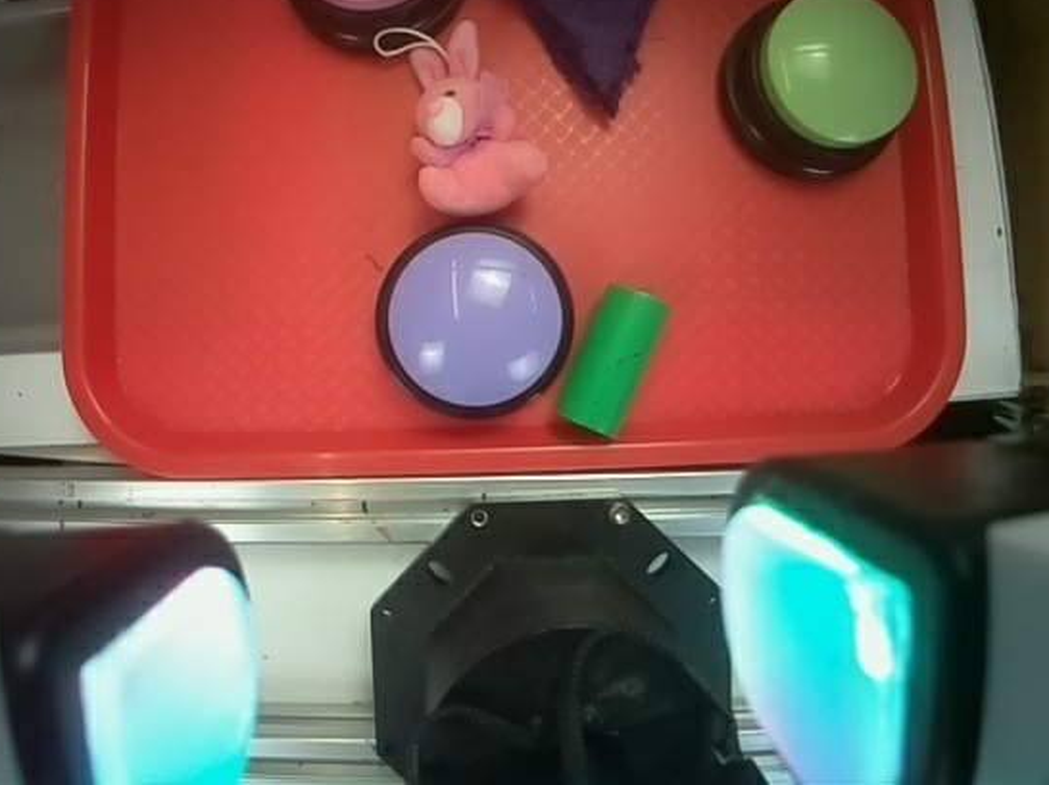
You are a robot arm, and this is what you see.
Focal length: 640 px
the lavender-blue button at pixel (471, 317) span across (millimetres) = 80
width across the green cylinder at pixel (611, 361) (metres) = 0.028
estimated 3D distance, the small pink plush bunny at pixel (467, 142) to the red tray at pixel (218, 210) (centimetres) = 12.1
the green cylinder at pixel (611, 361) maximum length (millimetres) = 62
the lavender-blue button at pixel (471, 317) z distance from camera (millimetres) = 250
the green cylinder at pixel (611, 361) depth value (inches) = 10.3
